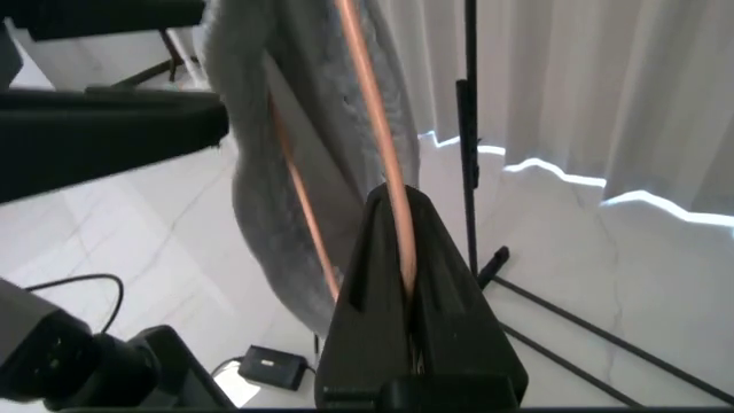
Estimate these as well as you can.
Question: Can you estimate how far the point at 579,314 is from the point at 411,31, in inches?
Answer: 48.6 inches

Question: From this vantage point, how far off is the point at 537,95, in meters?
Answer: 1.356 meters

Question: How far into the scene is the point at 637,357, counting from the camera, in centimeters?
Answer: 97.0 centimeters

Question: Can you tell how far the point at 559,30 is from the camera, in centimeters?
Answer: 115.6 centimeters

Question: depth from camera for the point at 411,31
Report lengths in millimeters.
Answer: 1542 millimeters

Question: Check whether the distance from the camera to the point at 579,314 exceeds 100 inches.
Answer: no

